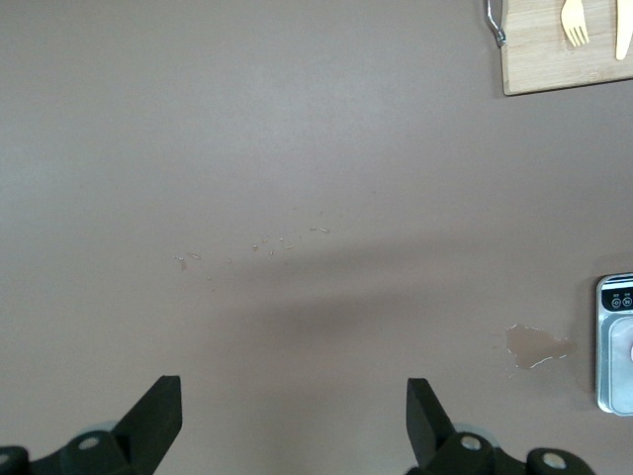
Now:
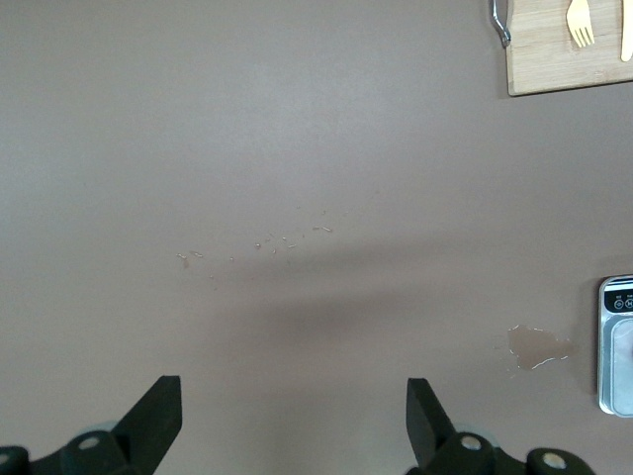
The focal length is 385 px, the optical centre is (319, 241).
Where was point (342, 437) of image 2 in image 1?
[341, 438]
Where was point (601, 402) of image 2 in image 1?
[600, 401]
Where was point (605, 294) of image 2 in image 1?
[603, 293]
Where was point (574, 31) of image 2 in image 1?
[568, 30]
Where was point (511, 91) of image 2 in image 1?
[506, 91]
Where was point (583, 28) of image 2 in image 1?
[577, 27]
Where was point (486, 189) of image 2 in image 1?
[482, 189]
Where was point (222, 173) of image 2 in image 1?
[218, 175]
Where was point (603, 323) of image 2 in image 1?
[601, 321]
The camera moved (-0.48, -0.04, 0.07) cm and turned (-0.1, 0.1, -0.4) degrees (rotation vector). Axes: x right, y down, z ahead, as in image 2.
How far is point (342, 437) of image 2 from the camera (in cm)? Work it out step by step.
In image 1: (341, 438)
Lens distortion: small
With the camera's turn undone = (341, 438) rotated by (0.1, -0.1, 0.4) degrees = (339, 437)
Disparity in x = 339 - 342 = -3 px, too small to triangulate
Depth by eye ≈ 58.2 cm
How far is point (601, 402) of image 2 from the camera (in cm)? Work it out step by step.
In image 1: (600, 401)
Lens distortion: small
With the camera's turn undone = (600, 401) rotated by (0.1, -0.1, 0.4) degrees = (598, 402)
Disparity in x = 598 - 601 = -3 px, too small to triangulate
Depth by eye ≈ 54.5 cm
